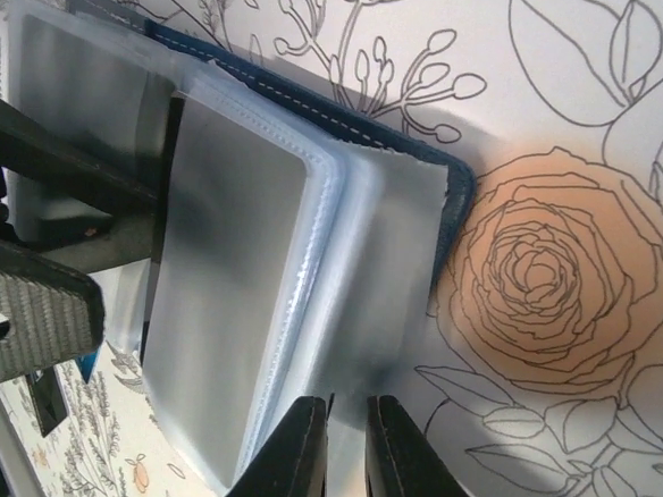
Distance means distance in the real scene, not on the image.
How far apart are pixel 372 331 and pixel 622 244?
46 millimetres

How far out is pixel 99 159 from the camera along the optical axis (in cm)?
14.9

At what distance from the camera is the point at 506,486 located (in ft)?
0.278

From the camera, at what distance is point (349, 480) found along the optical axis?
0.108 metres

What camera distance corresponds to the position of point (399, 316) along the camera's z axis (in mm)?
94

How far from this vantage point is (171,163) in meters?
0.127

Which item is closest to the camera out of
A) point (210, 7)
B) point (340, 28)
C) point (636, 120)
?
point (636, 120)

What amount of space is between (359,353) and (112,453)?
0.161 meters

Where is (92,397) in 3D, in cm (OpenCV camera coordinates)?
(-10.4, 6.5, 21.4)

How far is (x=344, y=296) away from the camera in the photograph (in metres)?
0.094

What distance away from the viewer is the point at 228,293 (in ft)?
0.376

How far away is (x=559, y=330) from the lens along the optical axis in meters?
0.075

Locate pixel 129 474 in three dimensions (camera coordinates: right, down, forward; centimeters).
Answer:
(-8.1, 9.1, 19.7)

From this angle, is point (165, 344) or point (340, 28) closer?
point (340, 28)

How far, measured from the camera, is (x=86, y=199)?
0.437ft

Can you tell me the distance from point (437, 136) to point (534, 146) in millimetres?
17

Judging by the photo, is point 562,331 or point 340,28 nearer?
point 562,331

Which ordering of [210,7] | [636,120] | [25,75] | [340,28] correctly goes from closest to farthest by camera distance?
[636,120]
[340,28]
[210,7]
[25,75]

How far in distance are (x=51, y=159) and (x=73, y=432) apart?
165 mm

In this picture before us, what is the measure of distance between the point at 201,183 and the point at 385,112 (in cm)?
5.0

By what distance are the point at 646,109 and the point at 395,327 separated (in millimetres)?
55

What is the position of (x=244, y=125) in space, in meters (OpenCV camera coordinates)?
(-0.018, -0.026, 0.104)

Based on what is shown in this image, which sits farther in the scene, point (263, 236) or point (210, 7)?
point (210, 7)
